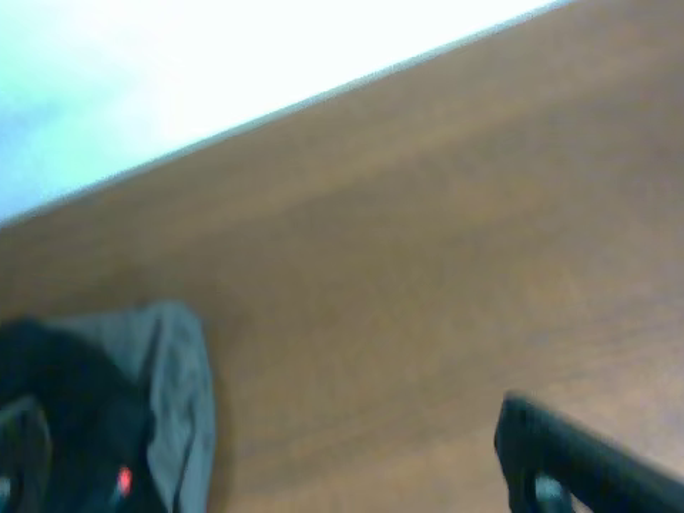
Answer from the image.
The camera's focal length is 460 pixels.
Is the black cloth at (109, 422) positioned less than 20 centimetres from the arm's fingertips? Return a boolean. false
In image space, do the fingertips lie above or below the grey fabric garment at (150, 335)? below
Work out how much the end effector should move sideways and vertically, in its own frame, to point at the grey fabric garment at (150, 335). left 12 centimetres / down 19 centimetres
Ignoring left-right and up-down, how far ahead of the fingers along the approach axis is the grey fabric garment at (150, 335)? 29 centimetres
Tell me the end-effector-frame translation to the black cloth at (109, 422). left 14 centimetres / down 21 centimetres / forward 21 centimetres
